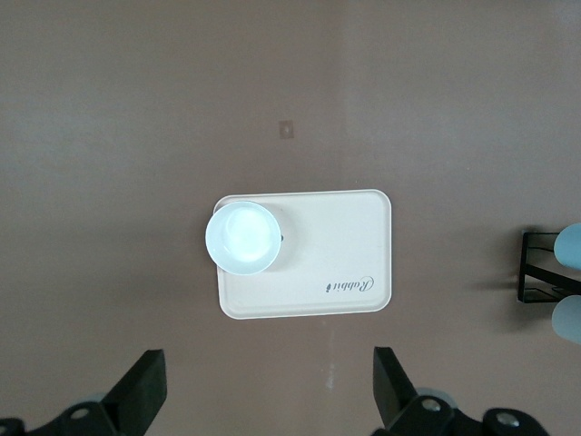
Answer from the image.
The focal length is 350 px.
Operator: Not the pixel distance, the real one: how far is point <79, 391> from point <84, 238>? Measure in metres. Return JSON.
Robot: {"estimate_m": 0.29}
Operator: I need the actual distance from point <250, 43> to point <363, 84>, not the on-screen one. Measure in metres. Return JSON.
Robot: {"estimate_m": 0.20}
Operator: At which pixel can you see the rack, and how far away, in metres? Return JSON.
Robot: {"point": [536, 268], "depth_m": 0.62}
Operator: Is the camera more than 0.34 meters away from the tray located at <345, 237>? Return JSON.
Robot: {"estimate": true}
